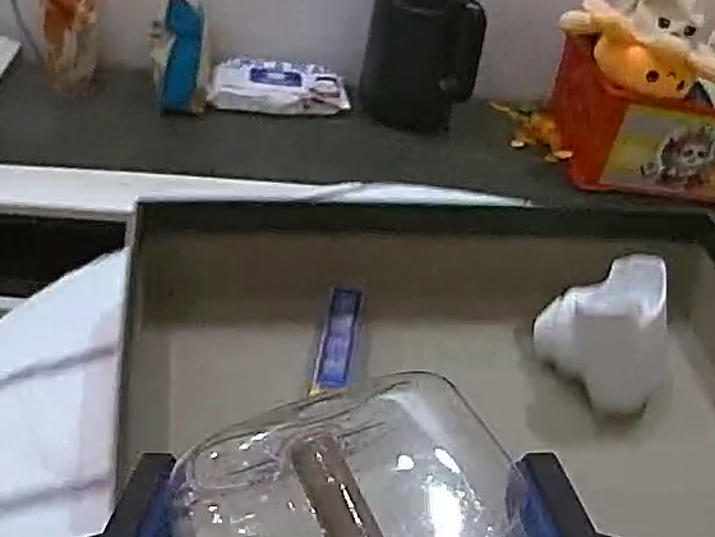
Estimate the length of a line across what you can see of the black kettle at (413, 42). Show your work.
Real span ~ 15.4 cm
Edges: (369, 34), (481, 55)
Span in pixels = sqrt((481 - 369)**2 + (55 - 34)**2) = 114 px
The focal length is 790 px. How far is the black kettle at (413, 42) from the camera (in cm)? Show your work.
Distance = focal length * real span / span in pixels = 790 * 15.4 / 114 = 106.7 cm
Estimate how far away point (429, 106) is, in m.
1.064
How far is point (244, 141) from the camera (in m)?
1.024
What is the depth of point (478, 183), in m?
1.019
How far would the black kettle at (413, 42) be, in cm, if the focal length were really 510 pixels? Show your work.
Distance = focal length * real span / span in pixels = 510 * 15.4 / 114 = 68.9 cm
